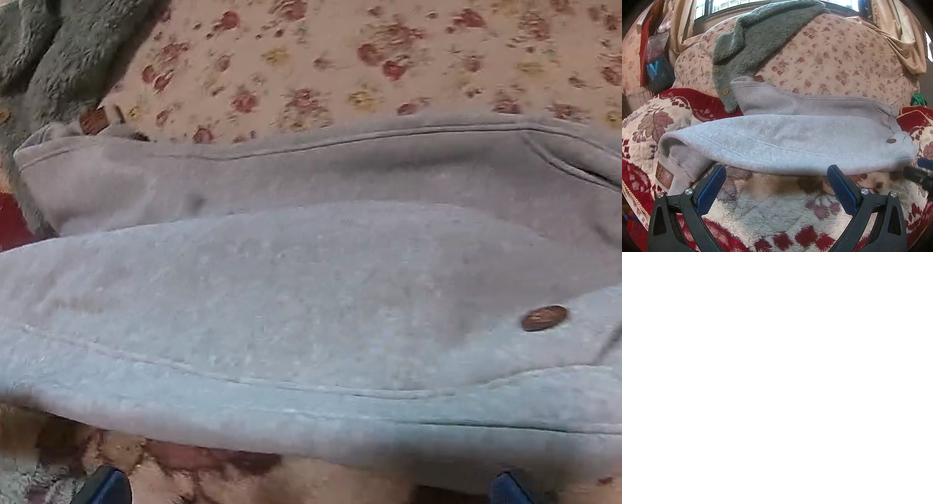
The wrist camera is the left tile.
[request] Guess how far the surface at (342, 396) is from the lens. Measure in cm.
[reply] The depth is 19.5 centimetres.
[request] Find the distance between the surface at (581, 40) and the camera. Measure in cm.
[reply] 36.2 centimetres, roughly.
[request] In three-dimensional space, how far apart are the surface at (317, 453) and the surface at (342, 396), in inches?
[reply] About 1.6 inches.
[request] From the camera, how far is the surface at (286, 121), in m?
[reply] Depth: 0.424 metres.
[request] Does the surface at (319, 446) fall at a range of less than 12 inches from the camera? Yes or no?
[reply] Yes.
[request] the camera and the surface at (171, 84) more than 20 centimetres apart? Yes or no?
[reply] Yes.
